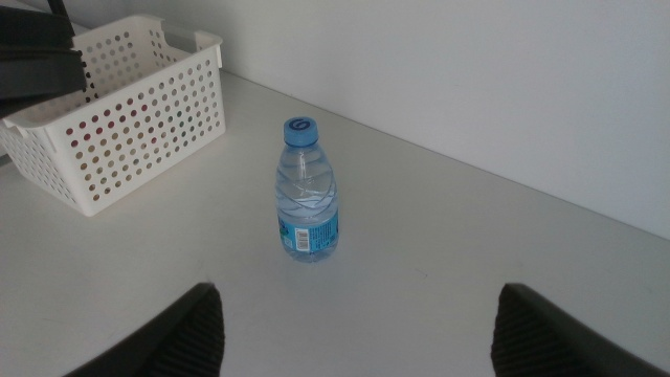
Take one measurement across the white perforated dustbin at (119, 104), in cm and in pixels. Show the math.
True size ≈ 22.3 cm
Endpoints: (76, 37), (162, 172)
Size in the image = sqrt((162 - 76)^2 + (172 - 37)^2) = 160 px
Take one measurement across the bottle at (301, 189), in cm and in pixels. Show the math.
True size ≈ 6.3 cm
Endpoints: (275, 189), (337, 189)
Size in the image = 337 - 275 = 62 px
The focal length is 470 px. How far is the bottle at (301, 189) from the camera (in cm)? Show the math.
Distance = focal length * true size / size in the image = 470 * 6.3 / 62 = 47.8 cm
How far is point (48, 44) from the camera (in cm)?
31.4
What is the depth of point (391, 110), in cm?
69.3
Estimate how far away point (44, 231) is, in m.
0.564
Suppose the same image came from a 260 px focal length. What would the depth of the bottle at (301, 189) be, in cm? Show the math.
Distance = focal length * true size / size in the image = 260 * 6.3 / 62 = 26.4 cm
